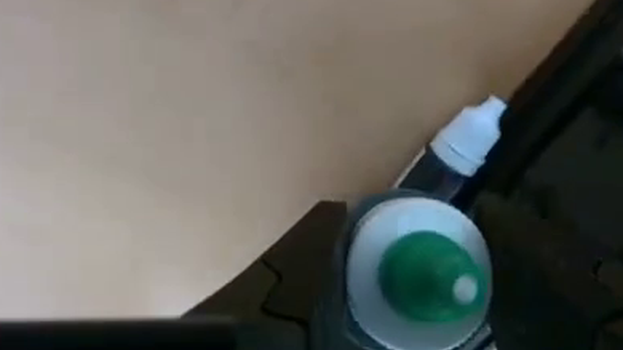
With a tolerance of 2cm, is the gripper pointed at the black frame rail? True or false? False.
Moving forward 4cm along where it's aimed, does the hand stay short of the black frame rail? True or false? True.
how far is the cap off the gripper centerline, left or right? 1.0cm to the left.
What's the spacing between the jaw tips and the green-topped bottle? ~2.9cm.
